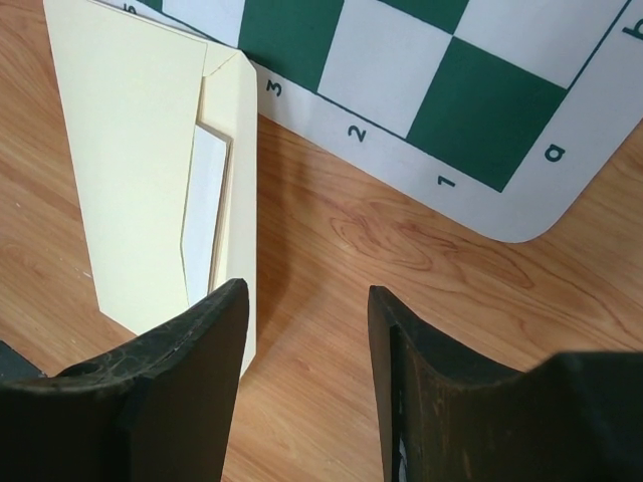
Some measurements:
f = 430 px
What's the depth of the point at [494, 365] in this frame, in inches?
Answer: 3
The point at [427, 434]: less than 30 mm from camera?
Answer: No.
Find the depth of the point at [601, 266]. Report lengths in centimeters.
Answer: 14
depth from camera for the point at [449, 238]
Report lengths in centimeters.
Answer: 16
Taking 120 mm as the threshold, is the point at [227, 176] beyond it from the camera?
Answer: Yes.
